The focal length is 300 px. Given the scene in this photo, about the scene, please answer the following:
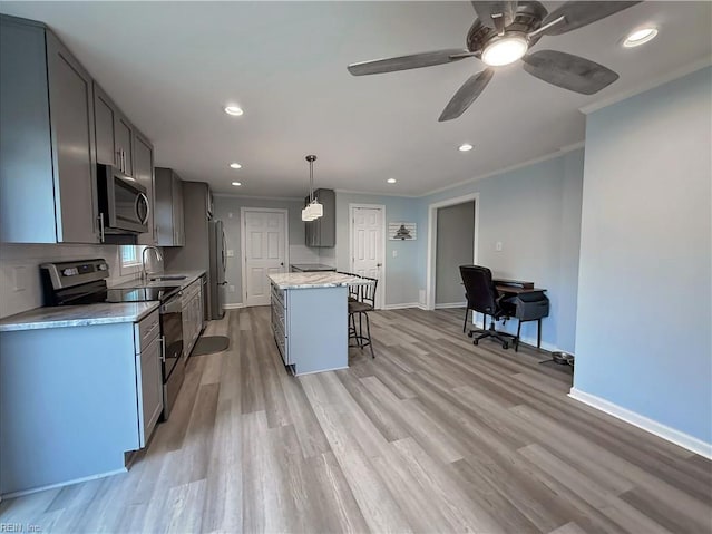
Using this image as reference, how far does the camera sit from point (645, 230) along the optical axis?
207 cm

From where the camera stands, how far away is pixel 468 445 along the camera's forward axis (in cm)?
191

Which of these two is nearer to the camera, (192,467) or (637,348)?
(192,467)

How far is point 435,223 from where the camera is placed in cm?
595

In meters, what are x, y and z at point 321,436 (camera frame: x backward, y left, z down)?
(-2.01, 0.23, 1.15)

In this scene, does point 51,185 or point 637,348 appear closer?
point 51,185

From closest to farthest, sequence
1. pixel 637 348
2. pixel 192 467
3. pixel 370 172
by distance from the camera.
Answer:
pixel 192 467 < pixel 637 348 < pixel 370 172

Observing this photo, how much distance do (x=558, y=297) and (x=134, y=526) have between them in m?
4.16

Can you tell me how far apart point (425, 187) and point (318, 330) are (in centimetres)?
363

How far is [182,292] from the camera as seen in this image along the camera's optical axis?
293 cm

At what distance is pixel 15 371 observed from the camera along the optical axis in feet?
4.80

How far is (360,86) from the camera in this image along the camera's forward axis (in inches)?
79.3

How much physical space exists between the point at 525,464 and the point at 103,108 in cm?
359

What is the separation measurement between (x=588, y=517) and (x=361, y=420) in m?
1.32

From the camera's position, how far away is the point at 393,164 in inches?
154

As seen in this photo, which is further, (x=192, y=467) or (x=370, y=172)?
(x=370, y=172)

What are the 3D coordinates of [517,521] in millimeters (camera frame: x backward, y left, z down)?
(-1384, -757, 1189)

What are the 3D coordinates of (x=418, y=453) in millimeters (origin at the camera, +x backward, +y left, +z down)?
(-1841, -389, 1160)

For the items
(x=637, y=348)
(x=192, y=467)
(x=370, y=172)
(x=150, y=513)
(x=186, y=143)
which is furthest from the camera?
(x=370, y=172)

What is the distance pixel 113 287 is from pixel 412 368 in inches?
123

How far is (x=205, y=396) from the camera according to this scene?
2531 millimetres

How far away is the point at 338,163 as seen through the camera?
3.84 metres

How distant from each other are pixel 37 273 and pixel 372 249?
4.76 metres
